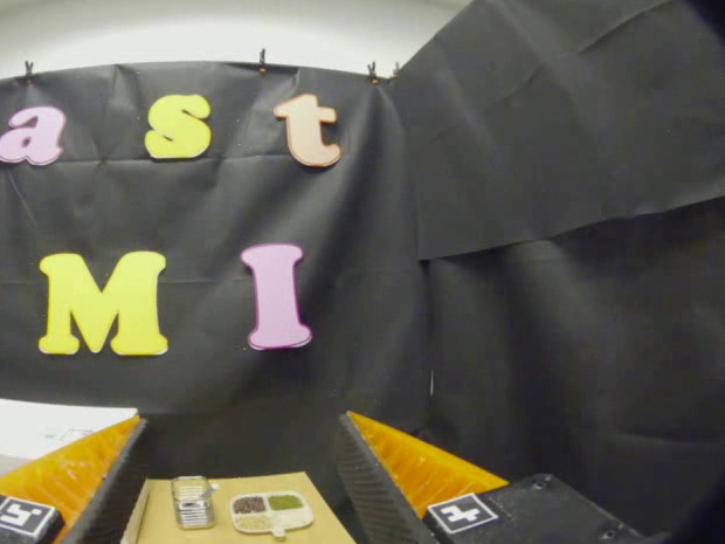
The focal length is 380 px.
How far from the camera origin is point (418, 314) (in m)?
1.093

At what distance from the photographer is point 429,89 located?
1.031 m

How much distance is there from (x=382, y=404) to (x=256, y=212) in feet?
2.330

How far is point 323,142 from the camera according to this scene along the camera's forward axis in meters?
1.107

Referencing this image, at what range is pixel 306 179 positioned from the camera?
106.4 cm

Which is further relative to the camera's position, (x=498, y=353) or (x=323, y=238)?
(x=323, y=238)

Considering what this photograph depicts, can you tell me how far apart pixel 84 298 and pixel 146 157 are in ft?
1.595

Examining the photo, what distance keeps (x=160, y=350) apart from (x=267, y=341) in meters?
0.279

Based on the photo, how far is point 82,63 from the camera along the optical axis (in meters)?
0.836

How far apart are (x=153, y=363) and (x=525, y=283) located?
91.8 centimetres

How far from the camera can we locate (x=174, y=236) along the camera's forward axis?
0.894m

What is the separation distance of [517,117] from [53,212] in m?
1.208

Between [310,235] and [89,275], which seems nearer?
[89,275]

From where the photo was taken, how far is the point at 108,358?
0.759 m

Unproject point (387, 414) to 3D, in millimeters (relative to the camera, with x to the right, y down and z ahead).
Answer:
(99, 458, 1026)

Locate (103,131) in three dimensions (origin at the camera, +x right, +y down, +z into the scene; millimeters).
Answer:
(-694, -473, 809)

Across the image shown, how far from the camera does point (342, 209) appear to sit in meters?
1.057

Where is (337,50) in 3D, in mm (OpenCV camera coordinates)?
(-14, -990, 1272)

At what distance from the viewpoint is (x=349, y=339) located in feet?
3.397

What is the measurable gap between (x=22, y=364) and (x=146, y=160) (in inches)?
29.01

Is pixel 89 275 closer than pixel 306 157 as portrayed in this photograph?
Yes
